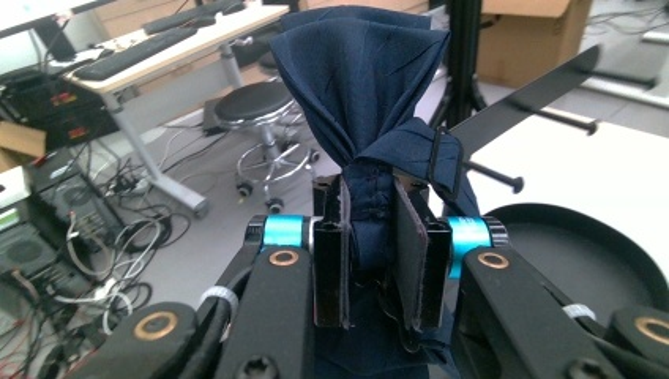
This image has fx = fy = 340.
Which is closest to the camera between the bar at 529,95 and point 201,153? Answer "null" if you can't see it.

the bar at 529,95

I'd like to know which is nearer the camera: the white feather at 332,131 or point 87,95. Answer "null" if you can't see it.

null

